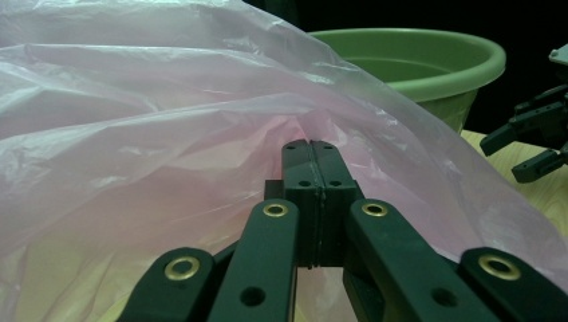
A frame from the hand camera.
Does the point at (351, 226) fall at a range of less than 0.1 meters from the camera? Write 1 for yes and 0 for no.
1

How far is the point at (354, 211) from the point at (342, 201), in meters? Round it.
0.01 meters

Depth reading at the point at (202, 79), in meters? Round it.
0.14 meters

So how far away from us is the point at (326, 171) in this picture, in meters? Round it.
0.09 meters

